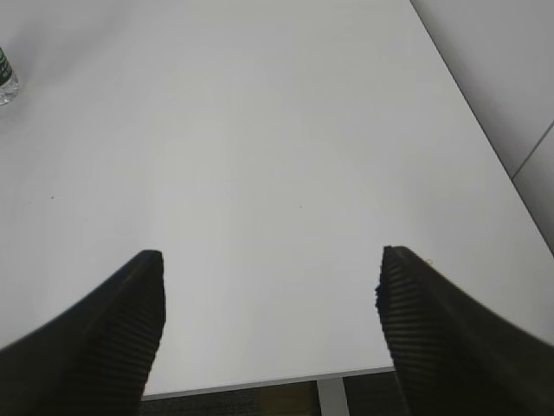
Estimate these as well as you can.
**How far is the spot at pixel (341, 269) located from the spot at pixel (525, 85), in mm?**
Around 274 mm.

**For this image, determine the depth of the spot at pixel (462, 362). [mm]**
It's about 75 mm away.

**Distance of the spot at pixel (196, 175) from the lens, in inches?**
Approximately 17.5 in.

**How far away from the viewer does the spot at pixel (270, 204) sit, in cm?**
About 42.4 cm.

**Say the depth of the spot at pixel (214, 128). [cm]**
Somewhere near 48.4 cm.

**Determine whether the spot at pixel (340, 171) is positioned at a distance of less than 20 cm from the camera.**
Nope.

